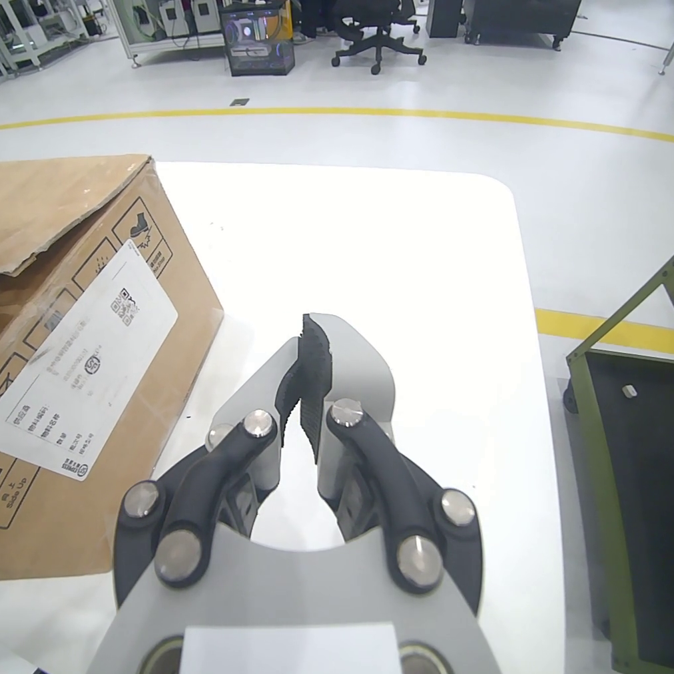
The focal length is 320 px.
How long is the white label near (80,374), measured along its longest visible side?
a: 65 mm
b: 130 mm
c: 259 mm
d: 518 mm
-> b: 130 mm
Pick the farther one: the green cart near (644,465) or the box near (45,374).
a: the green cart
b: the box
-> a: the green cart
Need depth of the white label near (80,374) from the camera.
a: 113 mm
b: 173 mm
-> b: 173 mm
